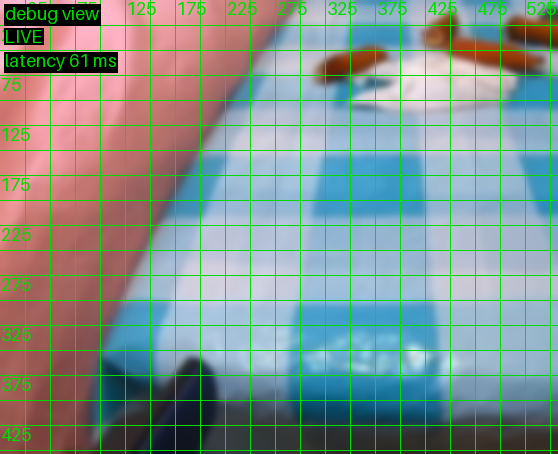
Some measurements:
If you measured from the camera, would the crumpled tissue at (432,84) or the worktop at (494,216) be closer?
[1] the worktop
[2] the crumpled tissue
[1] the worktop
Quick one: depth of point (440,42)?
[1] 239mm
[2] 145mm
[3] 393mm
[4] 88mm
[3] 393mm
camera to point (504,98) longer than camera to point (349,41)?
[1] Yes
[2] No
[2] No
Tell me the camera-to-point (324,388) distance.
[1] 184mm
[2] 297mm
[1] 184mm
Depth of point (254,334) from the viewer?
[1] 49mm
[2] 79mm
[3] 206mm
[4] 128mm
[3] 206mm
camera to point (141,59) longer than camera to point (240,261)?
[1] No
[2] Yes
[2] Yes
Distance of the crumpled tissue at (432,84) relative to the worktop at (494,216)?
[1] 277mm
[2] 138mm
[2] 138mm
